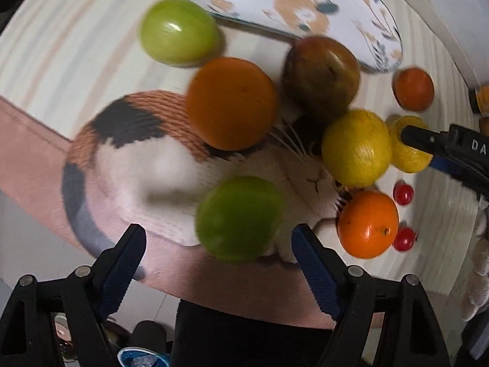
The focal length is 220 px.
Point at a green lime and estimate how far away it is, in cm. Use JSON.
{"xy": [240, 217], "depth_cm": 12.8}
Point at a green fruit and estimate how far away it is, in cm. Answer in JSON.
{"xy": [178, 30], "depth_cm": 12.6}
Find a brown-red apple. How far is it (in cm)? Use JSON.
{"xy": [322, 74], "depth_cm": 12.7}
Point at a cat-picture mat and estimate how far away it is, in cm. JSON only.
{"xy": [130, 170], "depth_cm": 16.6}
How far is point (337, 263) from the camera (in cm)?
7.2
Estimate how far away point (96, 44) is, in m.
0.161
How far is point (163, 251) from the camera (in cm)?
16.8
